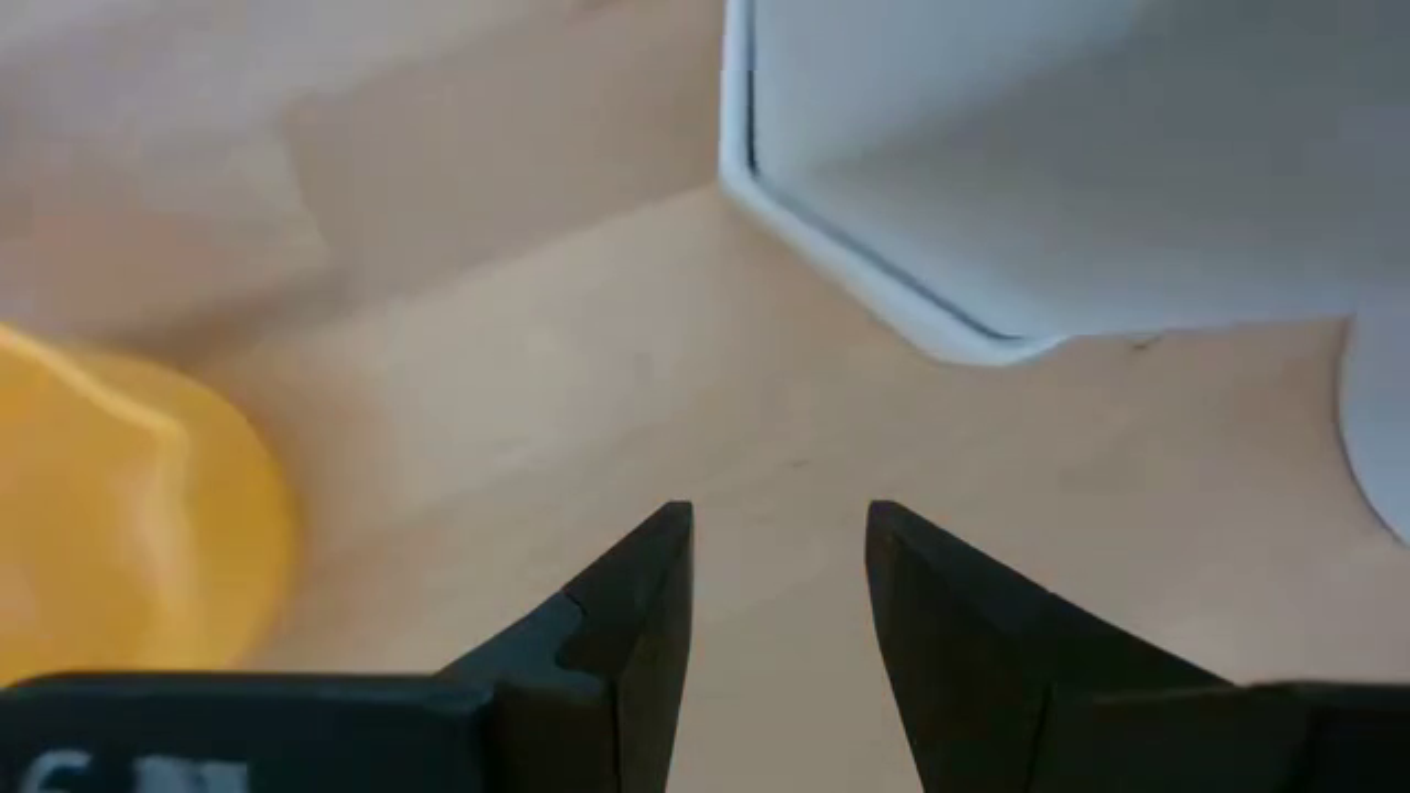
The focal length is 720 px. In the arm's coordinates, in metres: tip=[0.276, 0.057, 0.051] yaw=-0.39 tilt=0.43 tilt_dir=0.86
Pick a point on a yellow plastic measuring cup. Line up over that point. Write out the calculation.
Yellow plastic measuring cup: pixel (144, 496)
Going straight down, the gripper lands at: (724, 502)
Error right in the image ≈ -0.124 m
Error up in the image ≈ 0.002 m
Image right, in the arm's axes = (cos(yaw), sin(yaw)) = (cos(-0.39), sin(-0.39)) = (0.925, -0.380)
Image up, in the arm's axes = (-sin(yaw), cos(yaw)) = (0.380, 0.925)
Move = error right × image right + error up × image up = -0.124 × (0.925, -0.380) + 0.002 × (0.380, 0.925) = (-0.114, 0.049) m
New position = tip + move = (0.276, 0.057) + (-0.114, 0.049) = (0.162, 0.106) m
Length of the move = √((-0.114)² + 0.049²) = 0.124 m
Lined up already (within 0.02 m)? 0.124 ≥ 0.02, so no
